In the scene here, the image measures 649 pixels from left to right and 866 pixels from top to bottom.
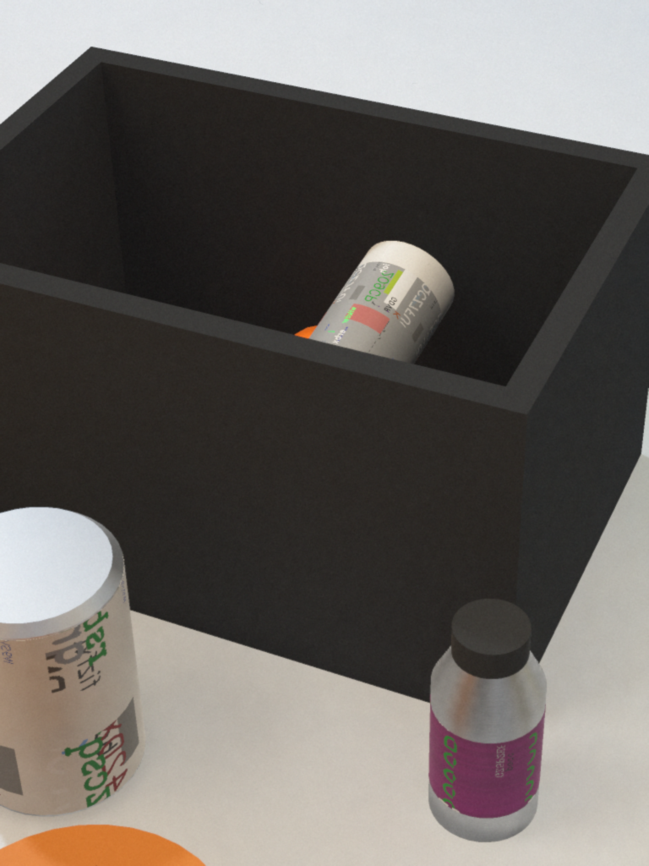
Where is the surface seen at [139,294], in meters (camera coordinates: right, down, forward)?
(-0.100, -0.075, 0.981)

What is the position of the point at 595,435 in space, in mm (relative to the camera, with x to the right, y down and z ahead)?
(119, 1, 798)

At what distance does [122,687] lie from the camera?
0.723 metres

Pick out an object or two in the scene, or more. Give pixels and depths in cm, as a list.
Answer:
- bottle (487, 725): 68.7 cm

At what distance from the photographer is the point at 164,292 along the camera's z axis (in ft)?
3.191

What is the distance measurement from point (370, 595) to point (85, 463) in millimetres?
138

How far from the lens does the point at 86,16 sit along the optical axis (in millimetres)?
1323

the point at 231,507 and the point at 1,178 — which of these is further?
the point at 1,178

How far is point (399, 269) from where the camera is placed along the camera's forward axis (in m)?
0.845

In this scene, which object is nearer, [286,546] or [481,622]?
[481,622]

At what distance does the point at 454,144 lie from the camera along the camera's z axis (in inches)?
33.11

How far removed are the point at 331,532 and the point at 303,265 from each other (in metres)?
0.211

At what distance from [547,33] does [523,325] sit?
0.465 metres

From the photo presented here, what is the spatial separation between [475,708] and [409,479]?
0.306 feet

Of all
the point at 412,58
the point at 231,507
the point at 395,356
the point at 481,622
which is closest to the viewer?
the point at 481,622

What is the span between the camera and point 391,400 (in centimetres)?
69.5

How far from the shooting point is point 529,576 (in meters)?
0.743

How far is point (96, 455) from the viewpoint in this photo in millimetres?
785
